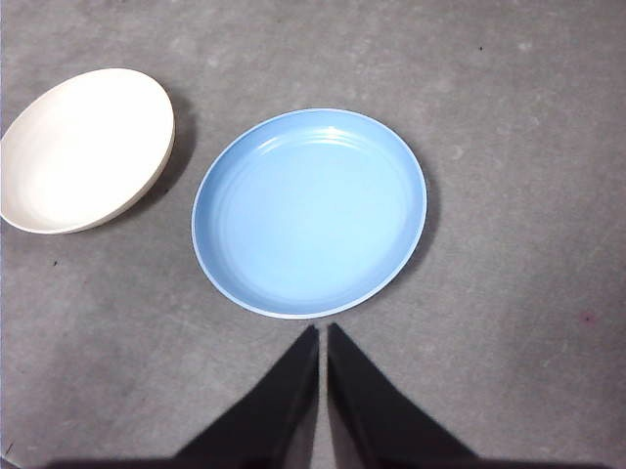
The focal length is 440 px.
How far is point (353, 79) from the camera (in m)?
0.46
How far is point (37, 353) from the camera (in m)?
0.38
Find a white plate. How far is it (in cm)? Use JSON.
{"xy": [84, 149], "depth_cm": 45.5}
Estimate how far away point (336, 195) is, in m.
0.39
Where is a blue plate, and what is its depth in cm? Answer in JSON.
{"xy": [309, 212], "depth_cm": 39.1}
